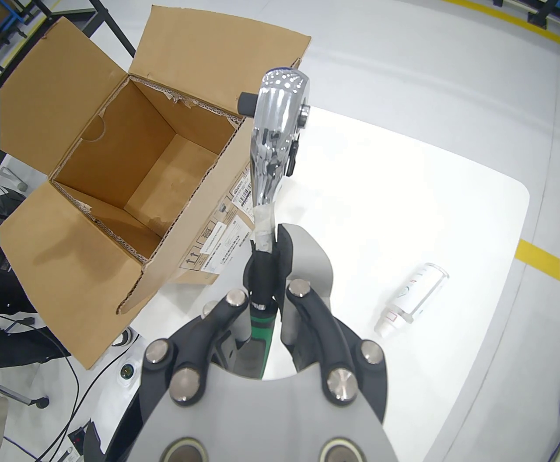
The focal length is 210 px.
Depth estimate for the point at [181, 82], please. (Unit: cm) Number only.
31.7
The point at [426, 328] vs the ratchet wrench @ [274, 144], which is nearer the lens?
ratchet wrench @ [274, 144]
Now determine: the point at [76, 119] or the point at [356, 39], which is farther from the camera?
point at [356, 39]
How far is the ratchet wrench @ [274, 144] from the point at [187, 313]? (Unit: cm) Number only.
40.7
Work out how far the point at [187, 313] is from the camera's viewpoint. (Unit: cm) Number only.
40.1
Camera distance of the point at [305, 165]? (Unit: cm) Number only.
43.1
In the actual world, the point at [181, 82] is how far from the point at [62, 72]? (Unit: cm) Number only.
20.0
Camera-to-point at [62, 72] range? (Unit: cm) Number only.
30.7
